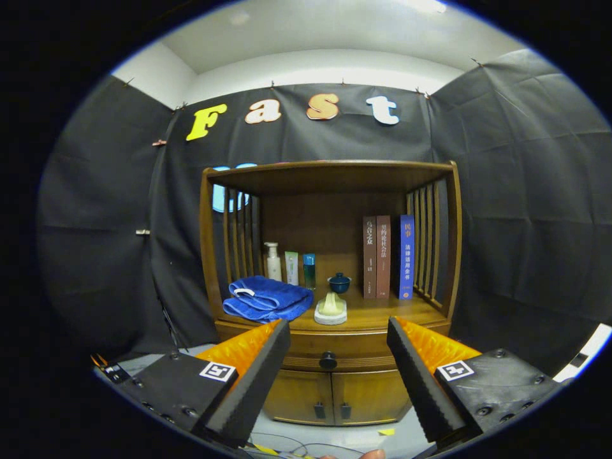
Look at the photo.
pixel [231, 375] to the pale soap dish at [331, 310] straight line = 385 mm
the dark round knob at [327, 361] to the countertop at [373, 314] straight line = 170 mm
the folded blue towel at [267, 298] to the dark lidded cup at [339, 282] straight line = 239 mm
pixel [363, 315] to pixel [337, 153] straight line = 898 mm
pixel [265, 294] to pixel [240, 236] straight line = 232 mm
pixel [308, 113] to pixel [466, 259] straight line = 1229 mm
